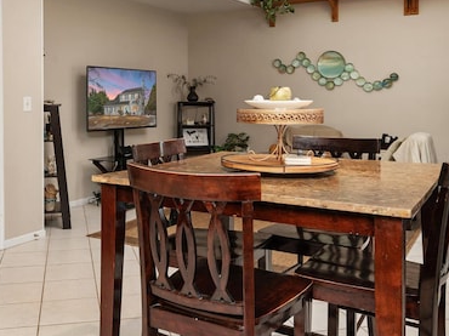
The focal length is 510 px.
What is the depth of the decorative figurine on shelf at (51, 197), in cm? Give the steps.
Edge pixels: (50, 183), (51, 213)
Real size ≈ 27.5 cm
Size in pixels = √((51 - 50)² + (213 - 183)²) = 30 px
Depth = focal length × real size / size in pixels = 510 × 27.5 / 30 = 467.5 cm
